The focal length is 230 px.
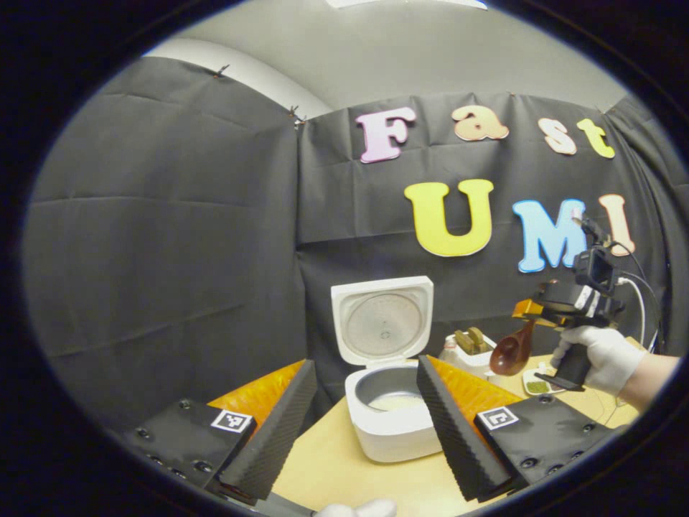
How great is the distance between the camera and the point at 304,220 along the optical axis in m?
1.040

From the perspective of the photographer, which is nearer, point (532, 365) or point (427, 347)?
point (532, 365)

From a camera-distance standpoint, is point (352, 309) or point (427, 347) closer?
point (352, 309)

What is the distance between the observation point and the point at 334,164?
39.63 inches

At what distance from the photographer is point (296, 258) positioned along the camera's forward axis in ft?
3.375

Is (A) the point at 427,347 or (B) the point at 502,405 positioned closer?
(B) the point at 502,405

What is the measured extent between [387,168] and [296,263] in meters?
0.624

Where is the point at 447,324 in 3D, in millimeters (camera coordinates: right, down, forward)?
(400, 297, 799)

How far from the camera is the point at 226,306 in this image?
0.689 m

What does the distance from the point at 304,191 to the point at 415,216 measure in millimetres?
546

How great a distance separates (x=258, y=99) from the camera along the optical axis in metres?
0.825

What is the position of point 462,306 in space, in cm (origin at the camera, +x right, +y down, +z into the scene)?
(45.2, 21.3, 78.1)

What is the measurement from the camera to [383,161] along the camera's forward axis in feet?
3.000

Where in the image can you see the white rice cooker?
(391, 438)

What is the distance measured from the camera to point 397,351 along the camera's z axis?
57.9cm

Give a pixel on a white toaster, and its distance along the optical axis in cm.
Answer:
[476, 361], 46.4 cm

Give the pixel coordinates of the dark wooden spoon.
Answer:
[512,353]

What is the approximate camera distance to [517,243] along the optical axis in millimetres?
681

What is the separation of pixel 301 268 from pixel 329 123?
0.888 m

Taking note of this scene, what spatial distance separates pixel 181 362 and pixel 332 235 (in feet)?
2.670
